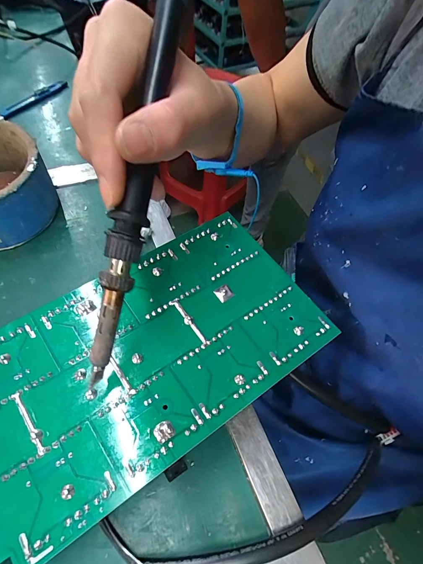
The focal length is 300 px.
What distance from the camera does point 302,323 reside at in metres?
0.229

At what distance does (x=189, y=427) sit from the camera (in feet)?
0.581

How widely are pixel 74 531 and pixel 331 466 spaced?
268 mm

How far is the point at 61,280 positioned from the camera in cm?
28.9

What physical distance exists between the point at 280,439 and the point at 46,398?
0.807ft

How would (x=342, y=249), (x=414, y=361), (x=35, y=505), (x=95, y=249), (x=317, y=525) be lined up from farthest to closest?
(x=95, y=249) > (x=342, y=249) > (x=414, y=361) > (x=317, y=525) > (x=35, y=505)

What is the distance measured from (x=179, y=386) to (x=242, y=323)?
0.067 meters

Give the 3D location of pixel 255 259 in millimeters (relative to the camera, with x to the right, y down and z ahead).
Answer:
(34, -14, 254)

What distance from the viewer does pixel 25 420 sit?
0.165 metres

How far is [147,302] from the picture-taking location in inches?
8.57

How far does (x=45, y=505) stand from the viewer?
14.4cm

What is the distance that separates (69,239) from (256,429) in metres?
0.267

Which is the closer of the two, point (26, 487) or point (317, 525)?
point (26, 487)

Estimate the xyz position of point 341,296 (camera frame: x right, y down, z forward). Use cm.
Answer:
(10.6, 1.6, 25.7)

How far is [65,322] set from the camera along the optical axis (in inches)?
7.92

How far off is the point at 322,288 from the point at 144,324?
168mm

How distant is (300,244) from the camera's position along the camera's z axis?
0.430 meters

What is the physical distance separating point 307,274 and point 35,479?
274mm

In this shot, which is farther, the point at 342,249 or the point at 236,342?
the point at 342,249

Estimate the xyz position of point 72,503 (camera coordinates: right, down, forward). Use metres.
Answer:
(-0.078, 0.125, 0.146)

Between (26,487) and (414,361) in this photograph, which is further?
(414,361)

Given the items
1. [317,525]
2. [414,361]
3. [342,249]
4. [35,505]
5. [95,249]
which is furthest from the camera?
[95,249]

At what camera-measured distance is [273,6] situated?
2.234 ft
